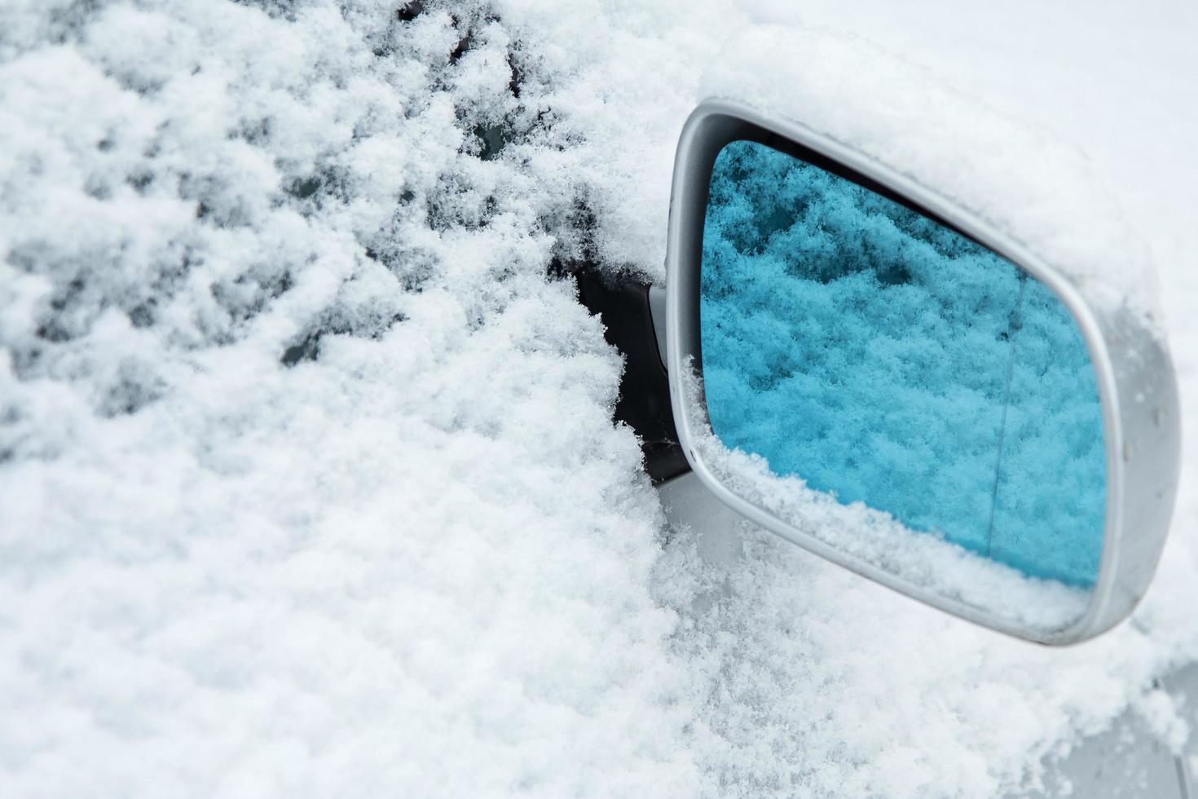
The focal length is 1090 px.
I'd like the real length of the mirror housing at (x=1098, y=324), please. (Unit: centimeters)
20 centimeters
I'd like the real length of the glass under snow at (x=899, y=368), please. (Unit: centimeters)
20 centimeters
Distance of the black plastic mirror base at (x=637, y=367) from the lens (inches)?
20 inches
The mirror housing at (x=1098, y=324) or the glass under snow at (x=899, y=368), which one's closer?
The mirror housing
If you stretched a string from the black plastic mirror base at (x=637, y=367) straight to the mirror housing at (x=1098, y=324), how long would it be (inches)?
8 inches
